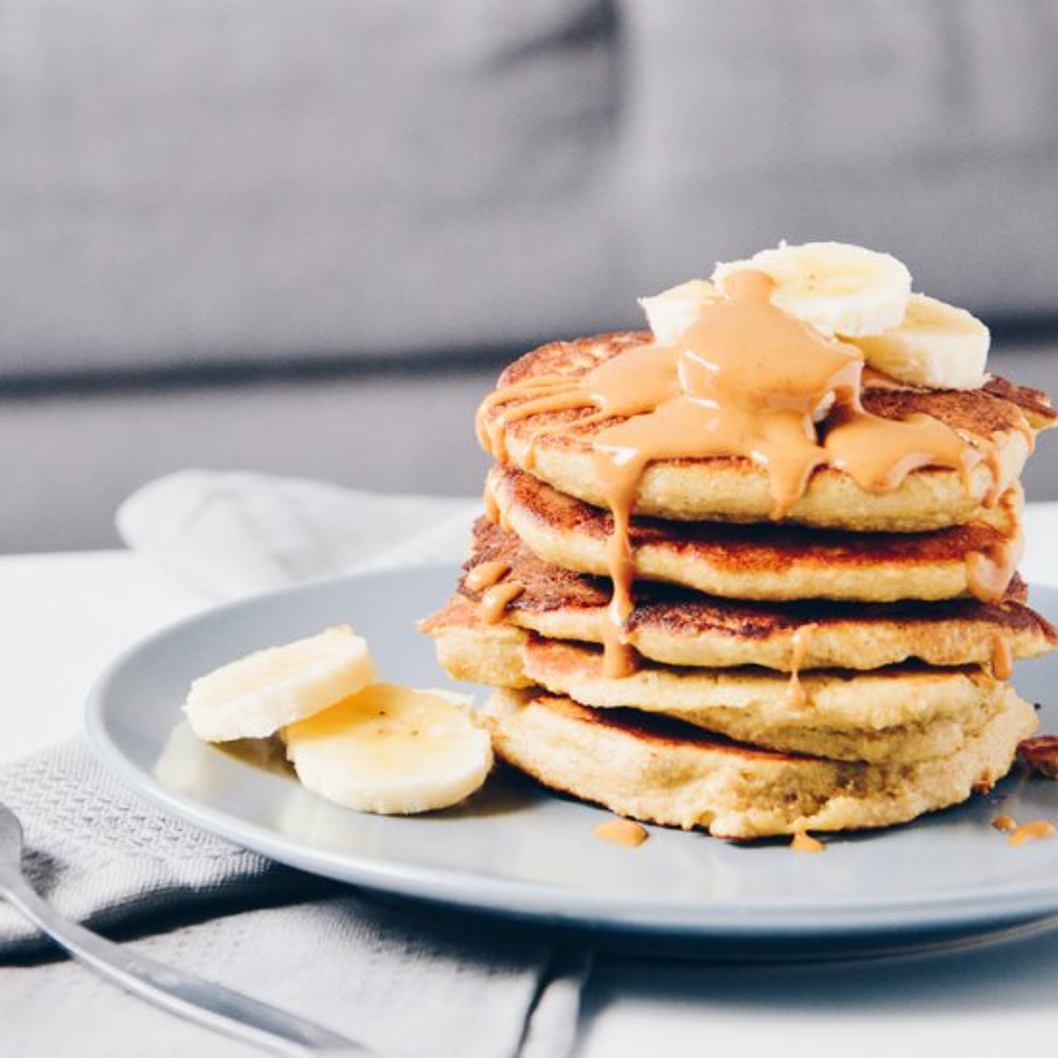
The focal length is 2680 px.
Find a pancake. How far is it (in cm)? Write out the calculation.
Position in the image: (747, 697)
Endpoints: (439, 654), (982, 724)
Apparent size = √((982 - 439)² + (724 - 654)²) = 547 px
Physical size ≈ 9.1 cm
Depth = focal length · physical size / apparent size = 2680 · 9.1 / 547 = 44.6 cm
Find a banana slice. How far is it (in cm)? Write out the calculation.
Position in the image: (391, 751)
Endpoints: (287, 751), (491, 749)
Apparent size = √((491 - 287)² + (751 - 749)²) = 204 px
Physical size ≈ 3.5 cm
Depth = focal length · physical size / apparent size = 2680 · 3.5 / 204 = 46.0 cm
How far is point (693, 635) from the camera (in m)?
0.44
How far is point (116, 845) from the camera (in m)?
0.46
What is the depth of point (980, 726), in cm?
46.3
